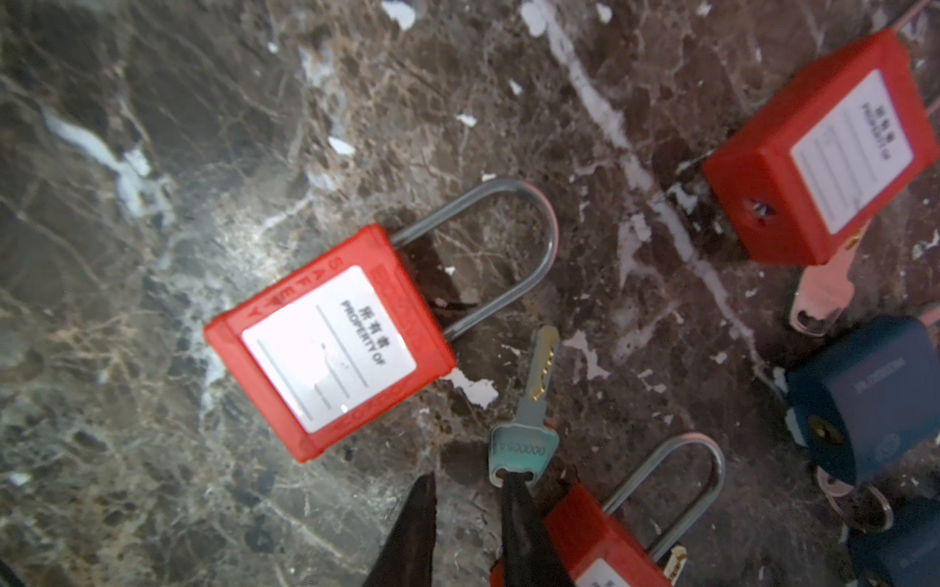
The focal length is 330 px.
Query: If the photo were cut vertically halfway between the padlock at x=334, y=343 and the key at x=524, y=443, would the key at x=524, y=443 be on the left or right piece?
Result: right
Query: A pointer held at the padlock should indicate the key at x=524, y=443. Which way in the image does it aim horizontally, left or right?
Result: right
Query: If the picture loses rows of pixels from its bottom, does the padlock outlast the key at x=524, y=443?
Result: yes
